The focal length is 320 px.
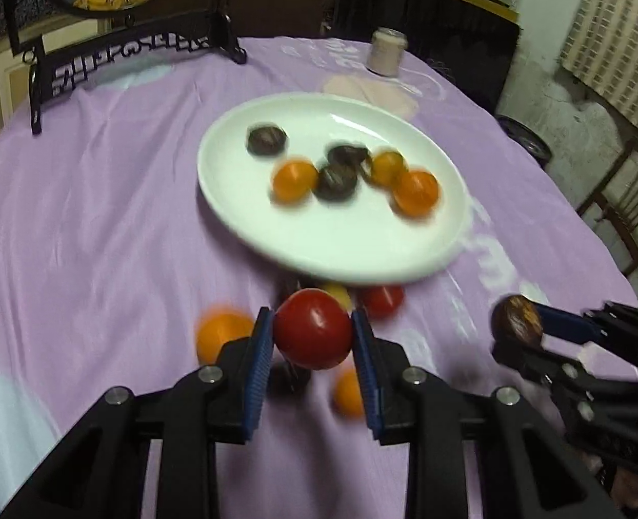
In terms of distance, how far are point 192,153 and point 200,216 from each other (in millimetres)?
90

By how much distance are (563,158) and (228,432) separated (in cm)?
172.3

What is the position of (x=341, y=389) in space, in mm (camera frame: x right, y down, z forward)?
(13, 75, 170)

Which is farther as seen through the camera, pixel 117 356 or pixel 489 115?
pixel 489 115

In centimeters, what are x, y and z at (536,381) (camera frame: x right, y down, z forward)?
(10.8, 6.3, 12.2)

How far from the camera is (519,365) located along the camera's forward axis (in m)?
0.137

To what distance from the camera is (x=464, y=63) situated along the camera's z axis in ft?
3.808

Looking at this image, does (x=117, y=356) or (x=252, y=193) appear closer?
(x=117, y=356)

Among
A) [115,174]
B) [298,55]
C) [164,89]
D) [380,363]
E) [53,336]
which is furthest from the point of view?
[298,55]

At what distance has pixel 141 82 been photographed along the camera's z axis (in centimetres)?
39.2

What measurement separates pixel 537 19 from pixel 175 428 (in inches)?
74.86

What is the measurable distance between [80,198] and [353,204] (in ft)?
0.863

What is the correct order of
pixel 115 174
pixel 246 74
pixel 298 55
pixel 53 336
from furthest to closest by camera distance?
pixel 298 55 > pixel 246 74 > pixel 115 174 > pixel 53 336

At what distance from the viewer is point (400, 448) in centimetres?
17.0

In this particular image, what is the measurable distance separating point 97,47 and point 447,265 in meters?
0.577

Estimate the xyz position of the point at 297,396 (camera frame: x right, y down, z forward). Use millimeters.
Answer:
(-13, 85, 182)

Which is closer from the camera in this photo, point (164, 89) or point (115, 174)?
point (115, 174)

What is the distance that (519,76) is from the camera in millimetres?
1205

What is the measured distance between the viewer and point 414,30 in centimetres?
100.9

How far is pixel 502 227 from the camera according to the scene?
1.006ft

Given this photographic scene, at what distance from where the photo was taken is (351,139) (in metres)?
0.342

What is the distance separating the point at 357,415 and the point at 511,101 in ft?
5.879

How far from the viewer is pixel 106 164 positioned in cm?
26.6
